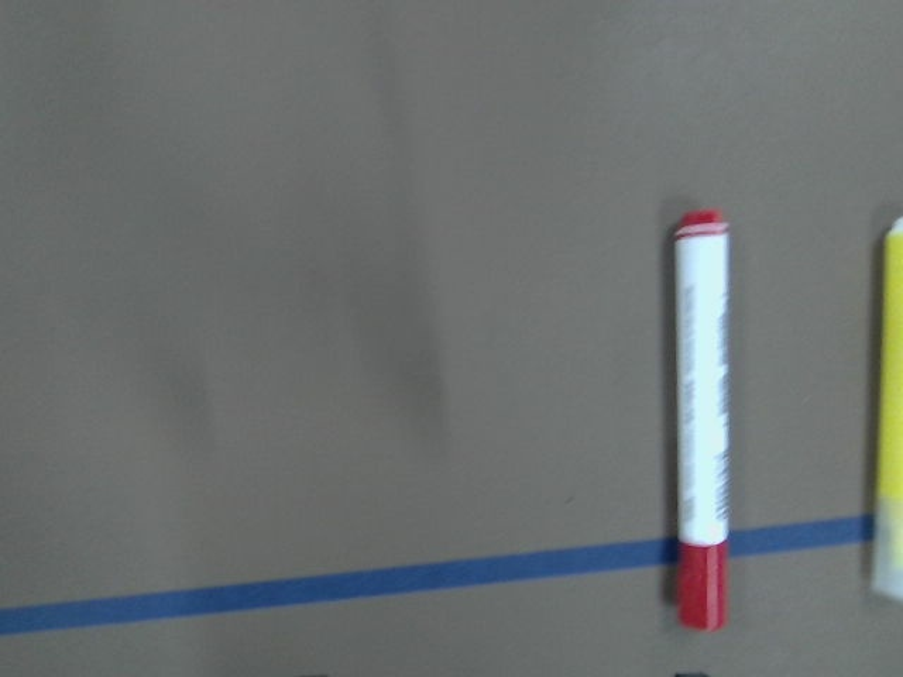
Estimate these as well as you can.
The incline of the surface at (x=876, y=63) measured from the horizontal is 0°.
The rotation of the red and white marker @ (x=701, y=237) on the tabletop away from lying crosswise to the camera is 87°.
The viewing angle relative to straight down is 6°.
